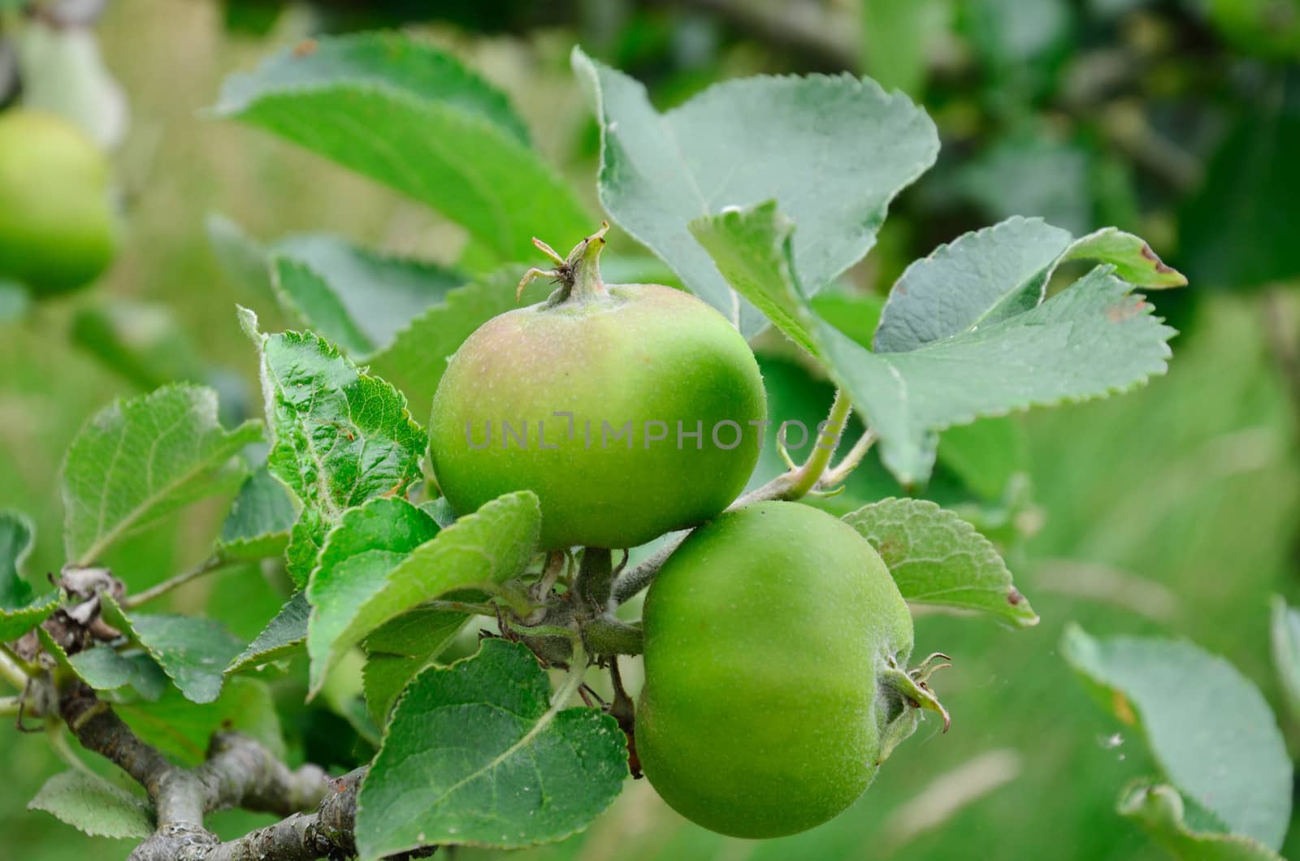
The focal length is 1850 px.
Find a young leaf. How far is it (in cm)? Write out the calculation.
Location: (968, 355)
Endpoints: (734, 285), (1163, 371)
Apparent span = √((1163 - 734)² + (371 - 285)²) = 438 px
Physical span ≈ 6.7 cm
Distance from the camera = focal length × physical span / apparent span = 1850 × 6.7 / 438 = 28.3 cm
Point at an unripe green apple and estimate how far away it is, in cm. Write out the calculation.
Location: (773, 672)
Endpoints: (743, 835), (803, 505)
Apparent span = √((803 - 743)² + (835 - 505)²) = 335 px
Physical span ≈ 5.3 cm
Distance from the camera = focal length × physical span / apparent span = 1850 × 5.3 / 335 = 29.3 cm
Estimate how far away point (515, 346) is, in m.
0.294
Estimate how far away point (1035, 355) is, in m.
0.291
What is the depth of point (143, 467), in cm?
38.7
